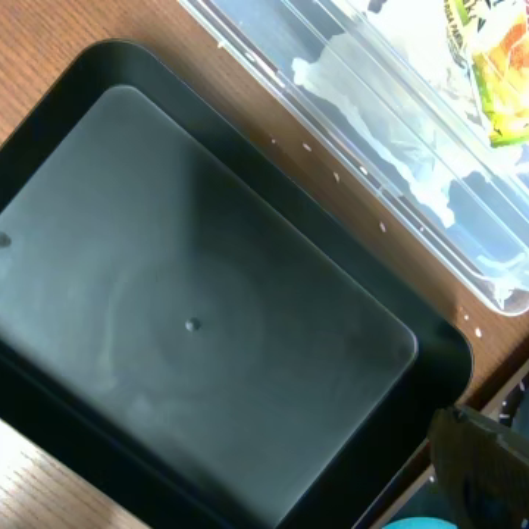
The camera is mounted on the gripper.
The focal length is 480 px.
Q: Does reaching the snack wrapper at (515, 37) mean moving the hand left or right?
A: right
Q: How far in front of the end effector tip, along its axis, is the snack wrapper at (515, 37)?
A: 20 centimetres
